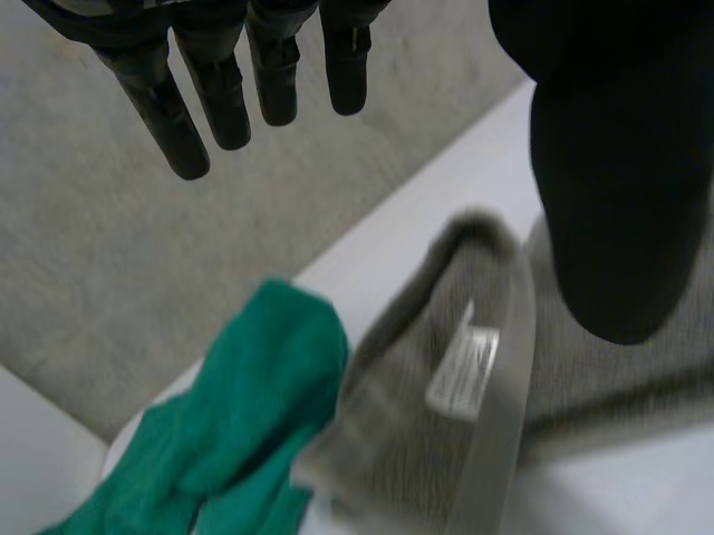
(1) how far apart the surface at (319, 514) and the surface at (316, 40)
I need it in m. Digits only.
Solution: 0.586
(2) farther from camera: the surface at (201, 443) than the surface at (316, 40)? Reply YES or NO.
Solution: NO
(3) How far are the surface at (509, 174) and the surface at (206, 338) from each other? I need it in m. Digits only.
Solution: 0.462
